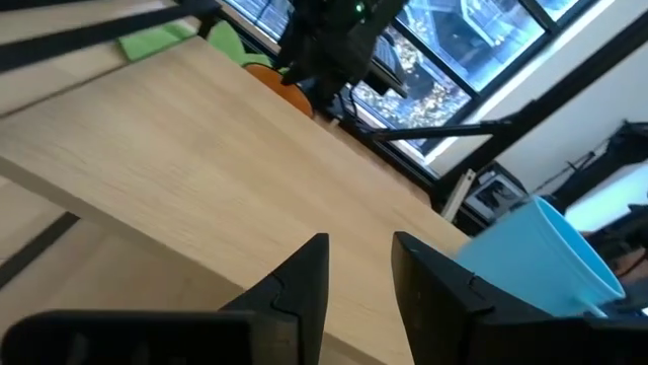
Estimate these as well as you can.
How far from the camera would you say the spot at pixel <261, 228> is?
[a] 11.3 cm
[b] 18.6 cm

b

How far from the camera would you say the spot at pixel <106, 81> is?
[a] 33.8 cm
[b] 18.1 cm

b

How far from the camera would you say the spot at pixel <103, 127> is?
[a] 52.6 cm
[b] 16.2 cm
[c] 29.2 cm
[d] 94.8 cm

b

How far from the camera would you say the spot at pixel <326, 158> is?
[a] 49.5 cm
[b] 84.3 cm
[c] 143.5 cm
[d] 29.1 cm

d

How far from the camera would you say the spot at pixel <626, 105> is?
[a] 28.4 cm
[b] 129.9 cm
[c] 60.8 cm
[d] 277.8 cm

d

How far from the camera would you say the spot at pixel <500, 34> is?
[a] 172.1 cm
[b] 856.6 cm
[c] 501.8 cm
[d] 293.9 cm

d

